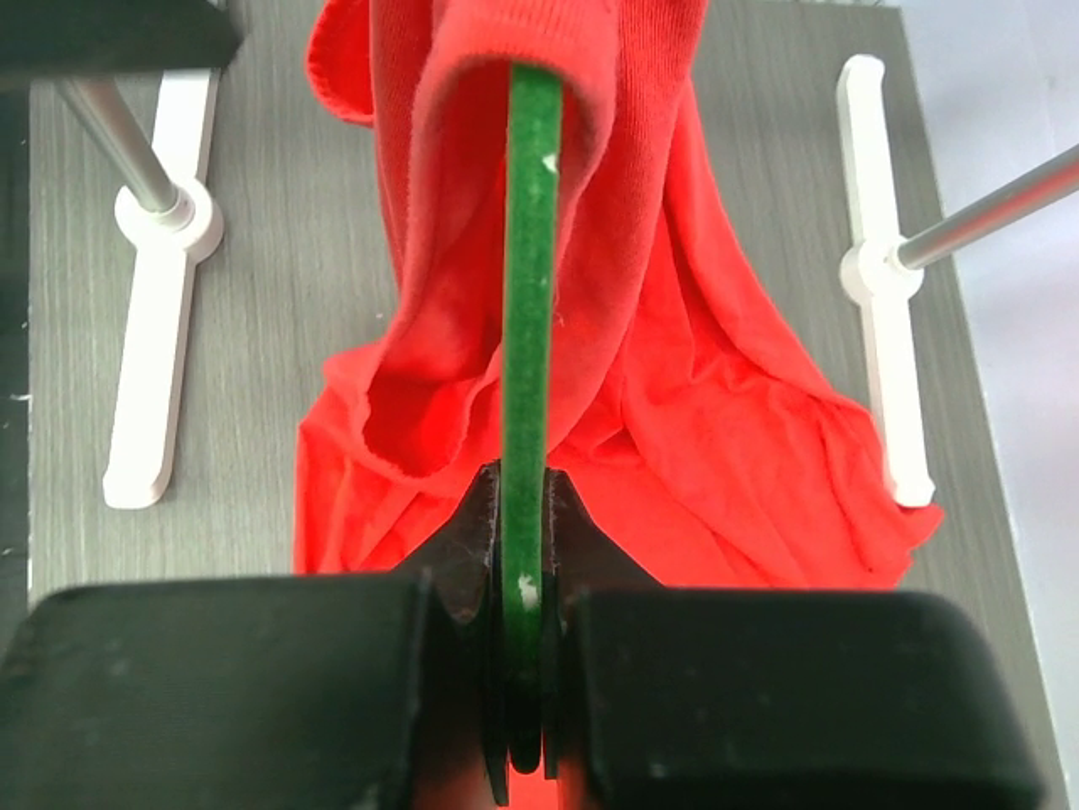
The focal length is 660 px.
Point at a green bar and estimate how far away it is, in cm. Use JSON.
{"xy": [533, 91], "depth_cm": 6.4}
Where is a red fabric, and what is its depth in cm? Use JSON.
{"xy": [705, 442], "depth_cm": 48.1}
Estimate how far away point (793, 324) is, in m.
0.521
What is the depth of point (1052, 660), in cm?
50.6
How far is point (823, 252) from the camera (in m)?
0.538
